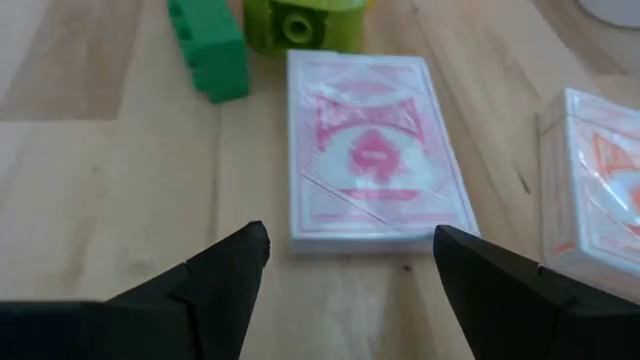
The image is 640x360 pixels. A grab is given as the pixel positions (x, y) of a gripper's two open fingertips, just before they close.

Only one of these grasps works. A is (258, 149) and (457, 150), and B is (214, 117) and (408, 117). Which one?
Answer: A

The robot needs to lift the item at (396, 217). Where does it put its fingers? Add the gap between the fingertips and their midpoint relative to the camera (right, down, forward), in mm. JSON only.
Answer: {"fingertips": [[259, 149], [456, 155]], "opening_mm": 88, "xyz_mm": [18, -13, 142]}

